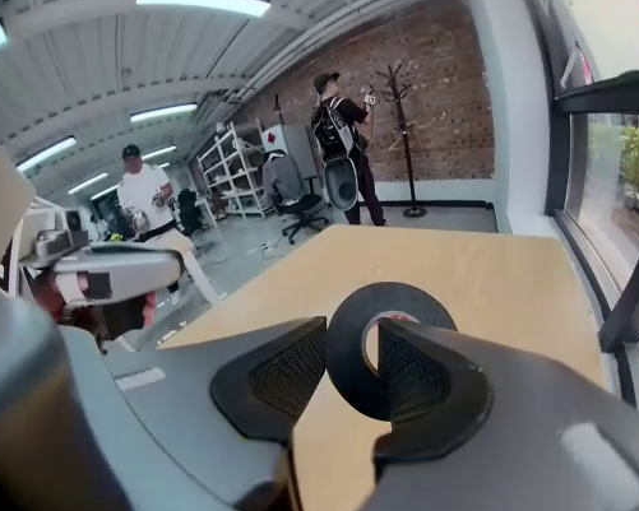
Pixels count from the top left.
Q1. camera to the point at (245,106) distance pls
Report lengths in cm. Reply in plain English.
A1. The point at (245,106) has a depth from the camera of 347.0 centimetres.

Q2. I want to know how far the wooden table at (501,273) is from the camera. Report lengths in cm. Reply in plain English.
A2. In this image, the depth of the wooden table at (501,273) is roughly 22.6 centimetres.

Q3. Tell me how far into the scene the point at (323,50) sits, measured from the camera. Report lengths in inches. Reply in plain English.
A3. The camera sees the point at (323,50) at a depth of 72.1 inches.

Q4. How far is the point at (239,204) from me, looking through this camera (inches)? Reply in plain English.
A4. The point at (239,204) appears at a camera distance of 181.2 inches.

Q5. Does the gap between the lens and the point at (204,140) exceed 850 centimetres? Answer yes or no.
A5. no

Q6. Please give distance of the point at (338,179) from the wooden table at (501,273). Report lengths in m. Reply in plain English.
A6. A straight line from the point at (338,179) to the wooden table at (501,273) would be 1.473 metres long.

